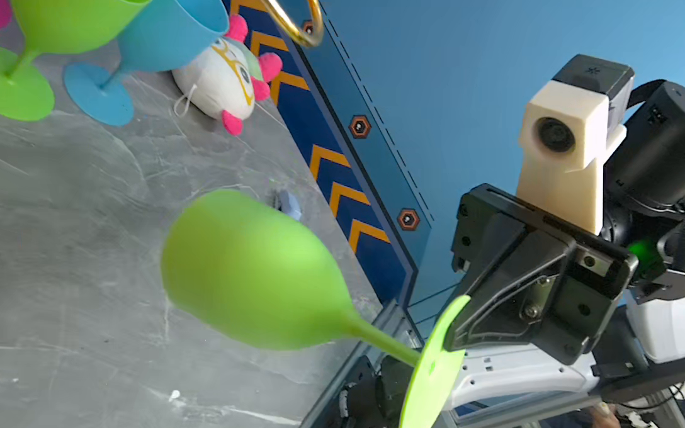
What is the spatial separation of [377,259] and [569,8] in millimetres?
532

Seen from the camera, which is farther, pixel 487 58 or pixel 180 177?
pixel 487 58

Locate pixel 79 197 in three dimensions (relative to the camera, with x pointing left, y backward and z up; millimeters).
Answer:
(250, -422, 13)

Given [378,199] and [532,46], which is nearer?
[532,46]

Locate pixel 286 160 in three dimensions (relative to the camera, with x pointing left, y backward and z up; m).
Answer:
(0.098, -0.767, 0.087)

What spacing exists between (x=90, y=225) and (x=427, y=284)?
23.84 inches

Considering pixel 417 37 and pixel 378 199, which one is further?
pixel 378 199

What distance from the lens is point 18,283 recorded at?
1.139 feet

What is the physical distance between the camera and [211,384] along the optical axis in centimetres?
44.2

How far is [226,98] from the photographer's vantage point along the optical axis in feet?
1.946

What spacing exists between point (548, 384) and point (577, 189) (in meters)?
0.366

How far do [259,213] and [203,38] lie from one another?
0.830 ft

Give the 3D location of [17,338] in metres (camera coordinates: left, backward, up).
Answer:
(0.243, -0.330, -0.089)

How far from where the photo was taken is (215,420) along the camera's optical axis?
0.426m

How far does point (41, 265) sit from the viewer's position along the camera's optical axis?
36.7cm

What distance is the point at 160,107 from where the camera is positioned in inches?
22.45

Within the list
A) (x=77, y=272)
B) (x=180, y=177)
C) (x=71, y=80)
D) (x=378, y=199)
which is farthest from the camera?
(x=378, y=199)

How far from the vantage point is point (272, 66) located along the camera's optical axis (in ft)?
2.350

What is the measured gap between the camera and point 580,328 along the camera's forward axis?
0.778 ft

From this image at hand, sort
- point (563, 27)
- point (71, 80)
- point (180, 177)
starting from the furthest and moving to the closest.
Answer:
point (563, 27) → point (180, 177) → point (71, 80)

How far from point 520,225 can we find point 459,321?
0.071 metres

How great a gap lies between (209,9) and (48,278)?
290mm

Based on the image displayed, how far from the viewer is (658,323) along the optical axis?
1.247ft
